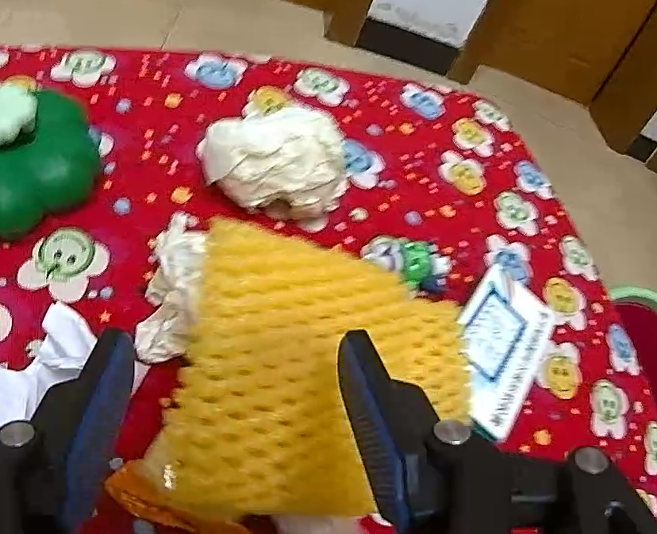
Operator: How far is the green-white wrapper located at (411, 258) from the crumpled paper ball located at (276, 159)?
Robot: 82mm
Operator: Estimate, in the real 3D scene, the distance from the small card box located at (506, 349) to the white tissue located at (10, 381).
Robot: 213mm
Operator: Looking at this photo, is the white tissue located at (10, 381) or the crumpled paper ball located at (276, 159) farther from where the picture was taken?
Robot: the crumpled paper ball
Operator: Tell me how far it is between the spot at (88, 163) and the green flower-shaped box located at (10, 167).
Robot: 38mm
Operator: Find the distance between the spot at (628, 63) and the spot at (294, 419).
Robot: 2277mm
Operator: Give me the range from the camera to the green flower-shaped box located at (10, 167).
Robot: 179mm
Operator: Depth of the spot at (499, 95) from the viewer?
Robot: 1676mm
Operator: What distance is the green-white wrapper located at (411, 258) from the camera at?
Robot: 241mm
